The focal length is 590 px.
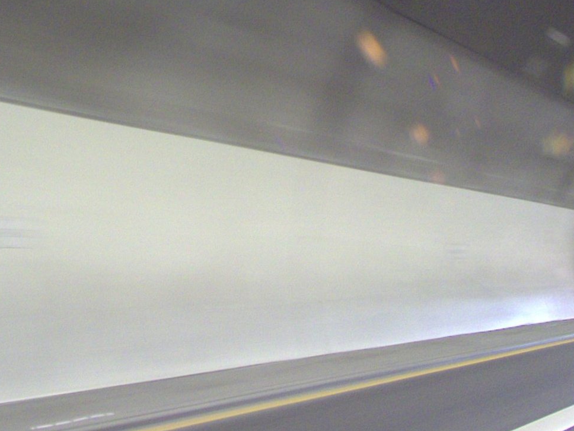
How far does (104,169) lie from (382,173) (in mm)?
5534

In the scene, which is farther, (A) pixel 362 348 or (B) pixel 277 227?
(A) pixel 362 348

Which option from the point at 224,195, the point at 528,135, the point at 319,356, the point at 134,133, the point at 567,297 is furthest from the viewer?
the point at 567,297

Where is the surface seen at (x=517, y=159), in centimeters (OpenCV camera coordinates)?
(503, -117, 1409)

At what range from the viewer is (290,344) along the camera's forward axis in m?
8.87

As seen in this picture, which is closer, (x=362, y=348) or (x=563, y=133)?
(x=362, y=348)

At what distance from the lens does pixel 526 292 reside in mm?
15588

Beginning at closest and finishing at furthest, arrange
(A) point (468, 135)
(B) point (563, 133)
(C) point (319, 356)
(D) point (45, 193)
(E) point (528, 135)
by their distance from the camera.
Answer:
(D) point (45, 193) < (C) point (319, 356) < (A) point (468, 135) < (E) point (528, 135) < (B) point (563, 133)

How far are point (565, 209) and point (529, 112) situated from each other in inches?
202

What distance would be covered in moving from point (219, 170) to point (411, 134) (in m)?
4.31

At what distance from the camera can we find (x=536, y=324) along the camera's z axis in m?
15.0

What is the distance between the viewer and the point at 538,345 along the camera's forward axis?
11.5 meters

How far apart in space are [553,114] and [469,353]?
6532 mm

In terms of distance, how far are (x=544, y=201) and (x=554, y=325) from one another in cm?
311

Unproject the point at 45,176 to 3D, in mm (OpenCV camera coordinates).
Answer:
(-2650, -425, 6202)

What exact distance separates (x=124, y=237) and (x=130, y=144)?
1.08 m

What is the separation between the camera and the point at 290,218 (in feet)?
30.3

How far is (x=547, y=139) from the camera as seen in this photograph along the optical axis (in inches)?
573

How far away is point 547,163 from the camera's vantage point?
15.2 metres

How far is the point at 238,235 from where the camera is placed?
8447 mm

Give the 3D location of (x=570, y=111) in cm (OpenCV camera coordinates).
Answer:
(617, -219, 1433)

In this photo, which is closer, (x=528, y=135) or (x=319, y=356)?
(x=319, y=356)

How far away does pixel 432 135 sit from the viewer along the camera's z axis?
11.4m
